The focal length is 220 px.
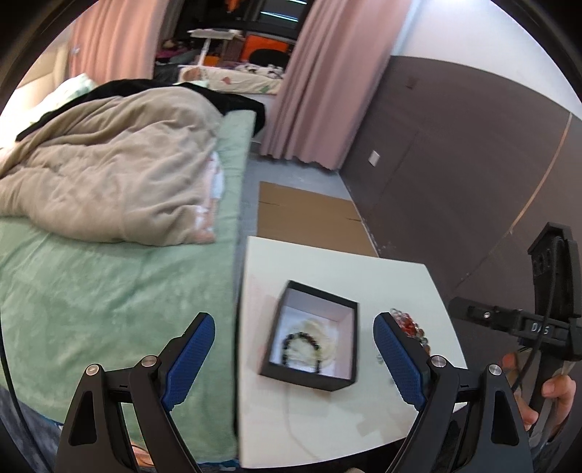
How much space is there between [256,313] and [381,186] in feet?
4.097

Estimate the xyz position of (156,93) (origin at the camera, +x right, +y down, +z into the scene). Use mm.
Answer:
(-388, -455, 428)

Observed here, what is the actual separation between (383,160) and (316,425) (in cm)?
143.0

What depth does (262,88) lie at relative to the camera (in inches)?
51.60

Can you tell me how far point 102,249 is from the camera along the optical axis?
27.2 centimetres

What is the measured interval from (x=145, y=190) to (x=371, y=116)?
1.674 m

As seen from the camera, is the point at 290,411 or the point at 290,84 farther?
the point at 290,84

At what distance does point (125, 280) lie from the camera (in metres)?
0.264

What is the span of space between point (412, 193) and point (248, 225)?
33.78 inches

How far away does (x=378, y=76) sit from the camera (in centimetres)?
118.7

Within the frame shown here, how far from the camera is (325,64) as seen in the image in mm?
1115

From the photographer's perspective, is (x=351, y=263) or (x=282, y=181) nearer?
(x=351, y=263)

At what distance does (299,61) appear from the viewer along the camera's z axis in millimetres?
1075

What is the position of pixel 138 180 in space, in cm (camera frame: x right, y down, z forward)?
(-27.0, -12.7, 30.8)

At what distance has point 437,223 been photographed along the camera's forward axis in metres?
0.837

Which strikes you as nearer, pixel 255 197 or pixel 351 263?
pixel 351 263

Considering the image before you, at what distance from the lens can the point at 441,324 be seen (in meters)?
0.389
